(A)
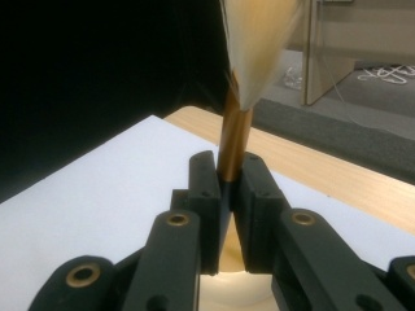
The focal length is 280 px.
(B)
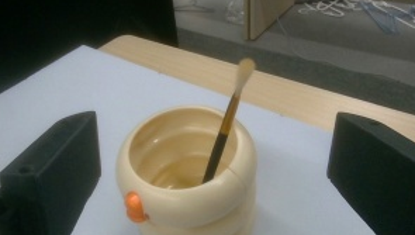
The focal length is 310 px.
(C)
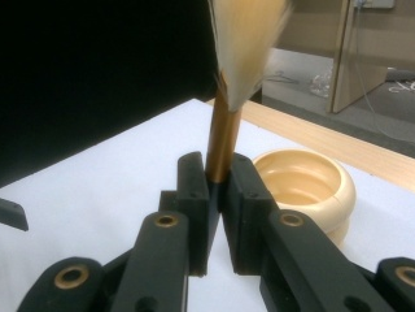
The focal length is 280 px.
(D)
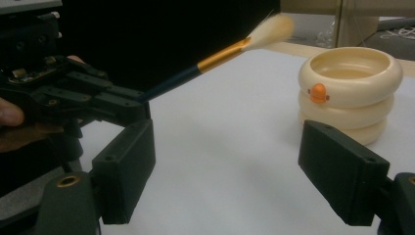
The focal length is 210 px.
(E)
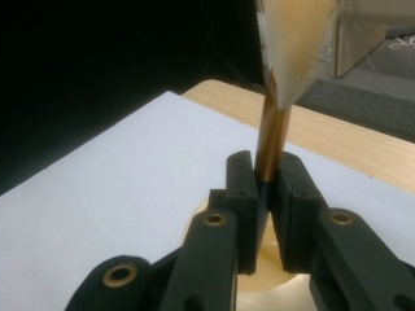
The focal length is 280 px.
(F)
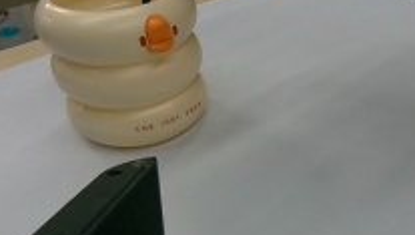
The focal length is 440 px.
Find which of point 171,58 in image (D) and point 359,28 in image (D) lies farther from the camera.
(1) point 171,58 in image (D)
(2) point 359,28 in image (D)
2

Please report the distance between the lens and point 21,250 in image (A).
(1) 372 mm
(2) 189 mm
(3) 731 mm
1

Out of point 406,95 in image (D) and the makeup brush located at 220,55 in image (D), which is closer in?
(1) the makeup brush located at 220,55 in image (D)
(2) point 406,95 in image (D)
1

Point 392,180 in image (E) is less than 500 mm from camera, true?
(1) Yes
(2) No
1

